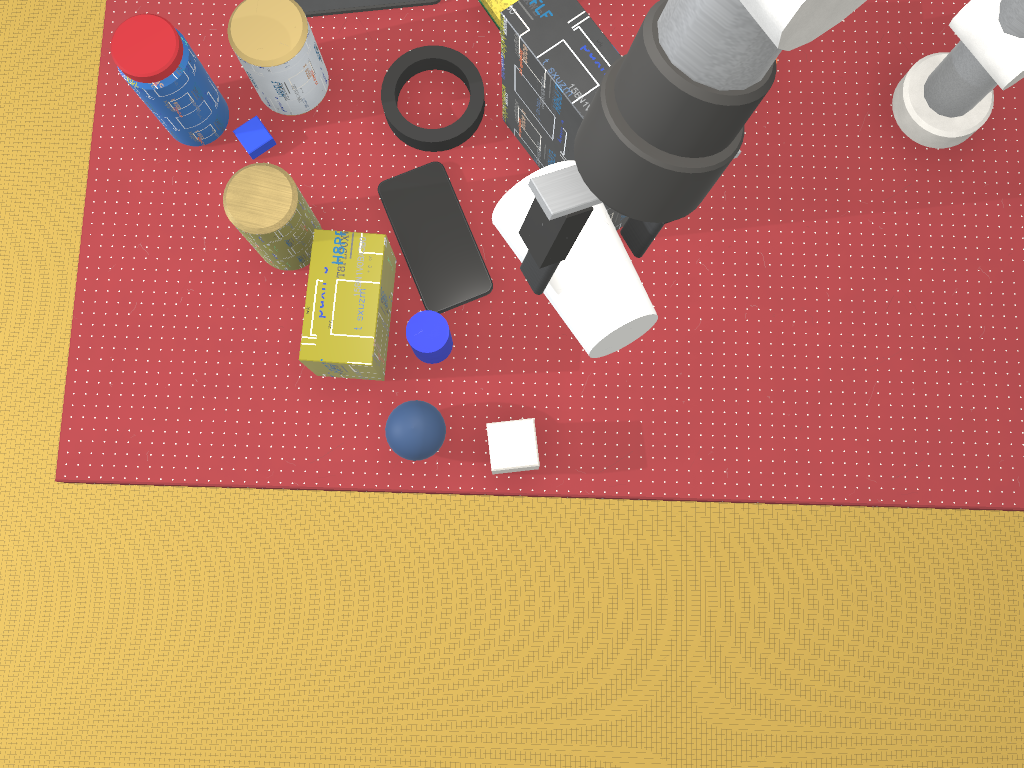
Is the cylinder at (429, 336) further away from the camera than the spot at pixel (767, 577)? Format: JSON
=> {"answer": false}
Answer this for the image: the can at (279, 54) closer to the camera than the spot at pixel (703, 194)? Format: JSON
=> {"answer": false}
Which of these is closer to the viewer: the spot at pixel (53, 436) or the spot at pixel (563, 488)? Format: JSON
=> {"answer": "spot at pixel (563, 488)"}
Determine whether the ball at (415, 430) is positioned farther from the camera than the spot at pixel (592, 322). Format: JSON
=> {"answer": true}
